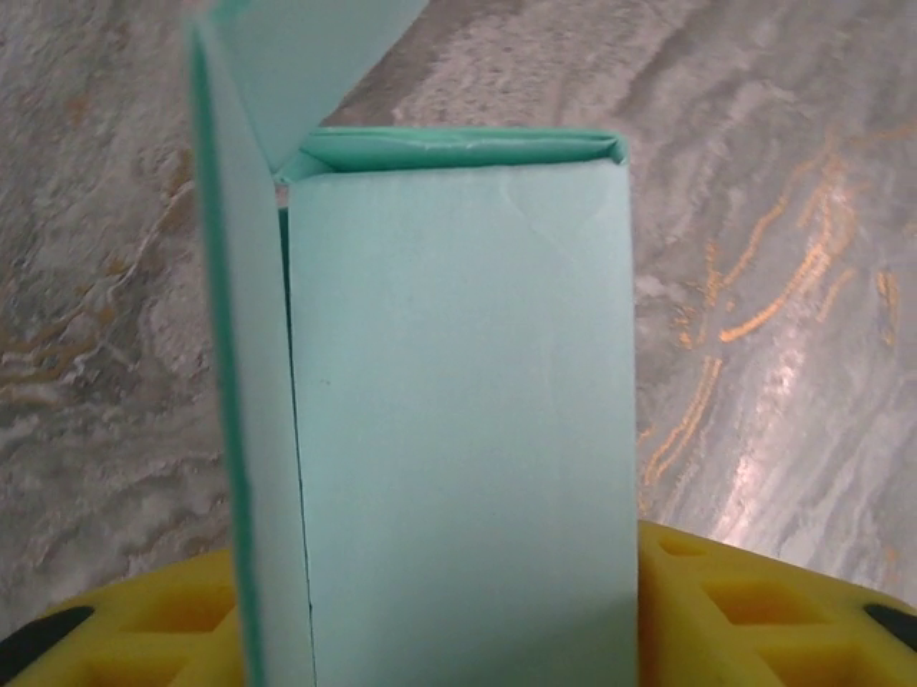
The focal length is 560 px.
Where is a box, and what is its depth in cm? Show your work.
Location: (459, 401)
Edge pixels: (214, 348), (633, 338)
Size in the image = sqrt((633 - 214)^2 + (348 - 338)^2) = 419 px
Real size: about 4.5 cm
Depth = focal length * real size / size in the image = 560 * 4.5 / 419 = 6.0 cm
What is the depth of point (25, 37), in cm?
16.5
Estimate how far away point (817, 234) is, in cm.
16.5
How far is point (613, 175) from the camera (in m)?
0.065
